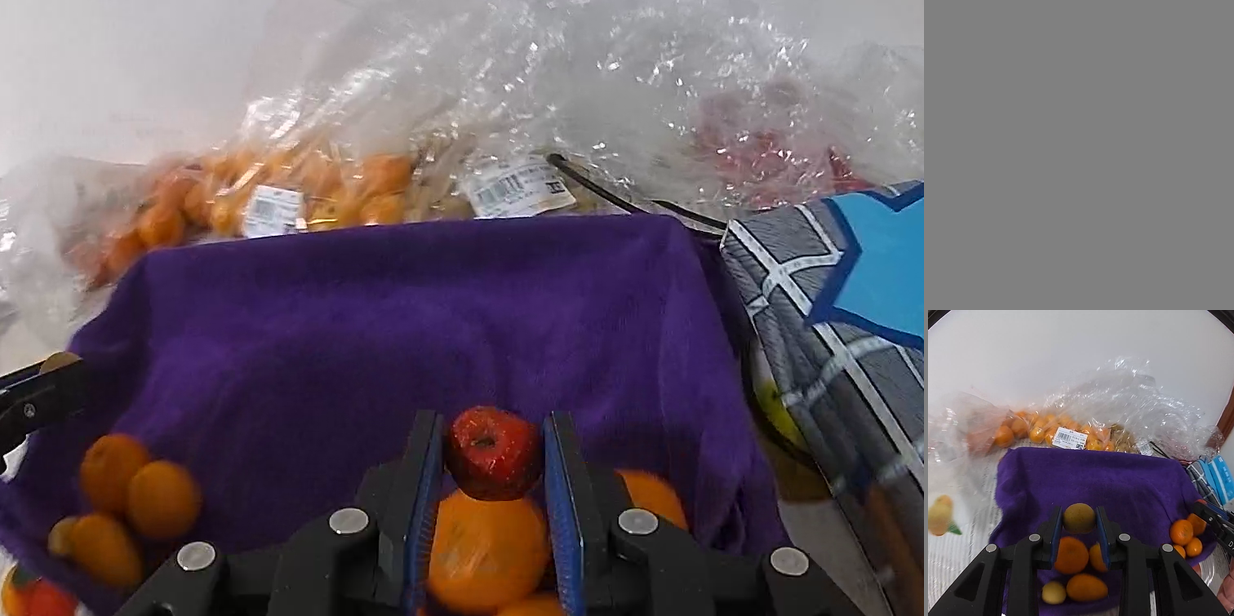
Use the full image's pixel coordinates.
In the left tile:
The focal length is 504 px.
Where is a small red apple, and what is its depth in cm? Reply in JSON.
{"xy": [492, 452], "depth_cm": 11.2}
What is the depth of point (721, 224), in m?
0.235
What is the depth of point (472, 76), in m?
0.297
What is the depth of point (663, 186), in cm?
25.5
